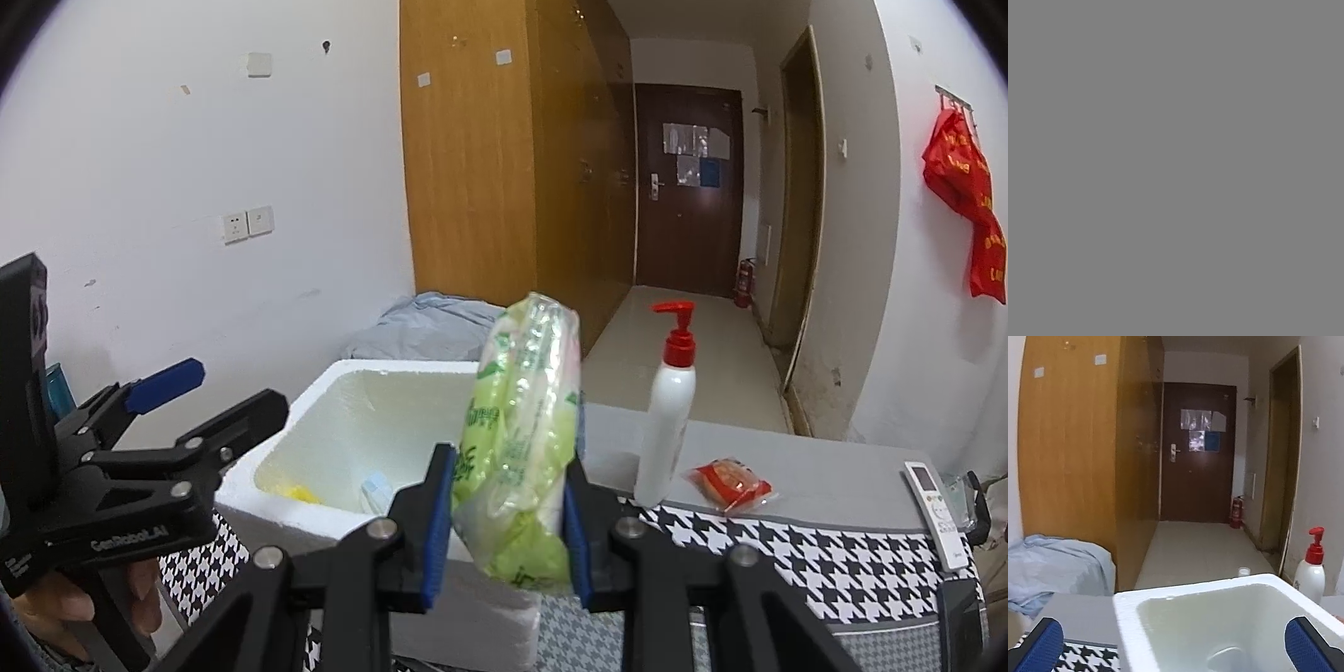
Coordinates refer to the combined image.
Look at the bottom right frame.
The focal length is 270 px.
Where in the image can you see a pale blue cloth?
[1045,573]

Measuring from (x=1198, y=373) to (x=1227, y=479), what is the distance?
165.0 centimetres

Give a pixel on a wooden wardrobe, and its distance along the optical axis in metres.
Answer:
[1079, 424], 1.302 metres

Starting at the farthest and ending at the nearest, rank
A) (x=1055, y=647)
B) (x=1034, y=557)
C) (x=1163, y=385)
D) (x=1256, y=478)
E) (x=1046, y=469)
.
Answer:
(x=1163, y=385) → (x=1256, y=478) → (x=1046, y=469) → (x=1034, y=557) → (x=1055, y=647)

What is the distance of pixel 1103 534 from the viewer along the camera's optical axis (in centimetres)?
141.4

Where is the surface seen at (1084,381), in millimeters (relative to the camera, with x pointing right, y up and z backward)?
(-470, 657, -1254)

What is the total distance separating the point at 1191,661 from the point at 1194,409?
3.797 m

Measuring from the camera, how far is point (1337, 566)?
4.407ft

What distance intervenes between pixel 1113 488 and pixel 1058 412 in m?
0.523

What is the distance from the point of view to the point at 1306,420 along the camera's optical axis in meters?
1.827

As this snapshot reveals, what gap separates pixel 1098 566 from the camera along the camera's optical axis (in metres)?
1.266

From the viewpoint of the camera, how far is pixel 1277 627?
23.8 cm

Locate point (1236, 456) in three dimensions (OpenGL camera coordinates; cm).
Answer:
(88.0, 70.8, -381.4)

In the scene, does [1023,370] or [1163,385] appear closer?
[1023,370]

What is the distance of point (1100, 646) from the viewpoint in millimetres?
368

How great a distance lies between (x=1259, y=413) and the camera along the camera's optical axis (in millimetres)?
3055

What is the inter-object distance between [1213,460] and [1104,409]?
2.709 m

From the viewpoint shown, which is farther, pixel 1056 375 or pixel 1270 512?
pixel 1270 512

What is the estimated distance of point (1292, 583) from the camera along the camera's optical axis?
6.371 ft
